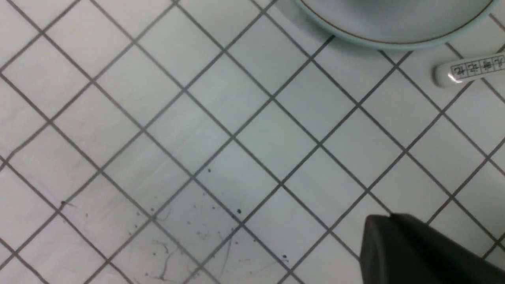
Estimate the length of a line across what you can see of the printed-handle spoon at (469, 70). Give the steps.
Physical size ≈ 1.6 cm
Endpoints: (467, 58), (472, 80)
Size in the image = √((472 − 467)² + (80 − 58)²) = 23 px
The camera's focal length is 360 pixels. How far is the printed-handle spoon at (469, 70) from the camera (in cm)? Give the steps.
Depth = focal length × physical size / size in the image = 360 × 1.6 / 23 = 25.0 cm
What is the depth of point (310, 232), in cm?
25.6
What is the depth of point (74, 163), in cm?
24.8
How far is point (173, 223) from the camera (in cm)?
25.0
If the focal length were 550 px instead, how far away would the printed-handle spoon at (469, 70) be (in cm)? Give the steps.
Depth = focal length × physical size / size in the image = 550 × 1.6 / 23 = 38.3 cm
